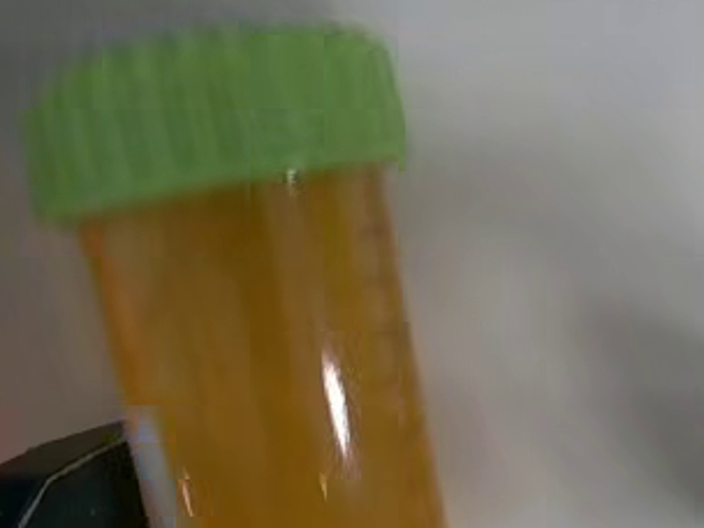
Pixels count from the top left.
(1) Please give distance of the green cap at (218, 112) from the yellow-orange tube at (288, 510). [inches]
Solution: 1.4in
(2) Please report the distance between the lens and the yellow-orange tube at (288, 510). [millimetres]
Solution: 79mm
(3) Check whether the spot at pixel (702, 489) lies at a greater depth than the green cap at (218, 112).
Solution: yes
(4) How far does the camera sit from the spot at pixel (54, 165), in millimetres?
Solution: 84mm
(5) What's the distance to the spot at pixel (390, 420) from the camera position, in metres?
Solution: 0.083m
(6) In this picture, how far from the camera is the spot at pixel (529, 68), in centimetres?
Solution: 10.1cm
